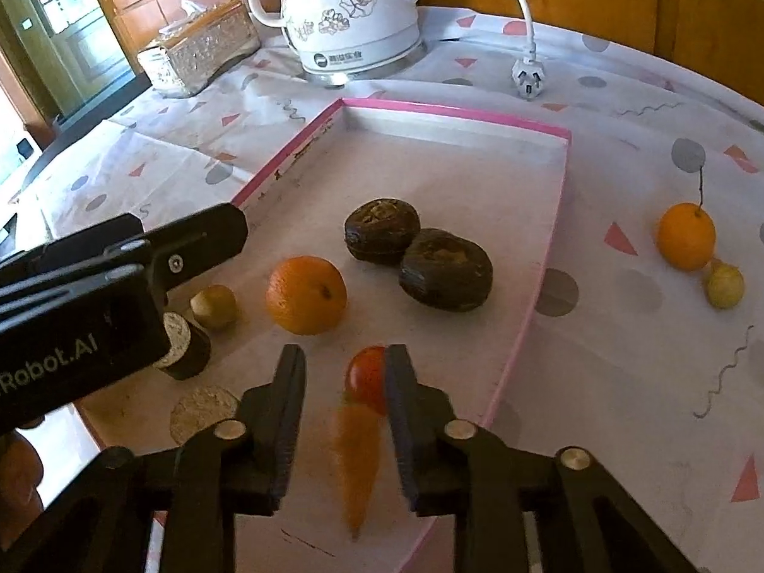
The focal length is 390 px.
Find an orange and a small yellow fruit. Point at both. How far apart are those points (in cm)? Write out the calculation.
Orange: at (305, 296), depth ≈ 17.4 cm
Small yellow fruit: at (213, 308), depth ≈ 19.7 cm
Offset across the image ≈ 5.3 cm
Depth offset = 19.7 - 17.4 = 2.3 cm
Distance = √(offset across the image² + depth offset²) = √(5.3² + 2.3²) = 5.8 cm
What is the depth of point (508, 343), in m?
0.166
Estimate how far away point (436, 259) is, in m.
0.175
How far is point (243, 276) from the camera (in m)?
0.234
